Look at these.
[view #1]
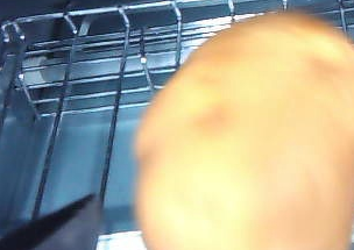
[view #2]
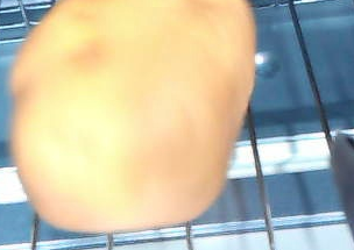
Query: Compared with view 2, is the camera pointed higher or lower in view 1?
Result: Higher
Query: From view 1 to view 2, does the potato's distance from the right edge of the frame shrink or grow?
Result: Grow
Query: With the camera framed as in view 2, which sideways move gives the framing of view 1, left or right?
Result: Left
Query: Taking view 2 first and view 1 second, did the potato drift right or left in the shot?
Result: Right
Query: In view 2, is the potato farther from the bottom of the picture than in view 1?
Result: Yes
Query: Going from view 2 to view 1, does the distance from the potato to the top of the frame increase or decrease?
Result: Increase
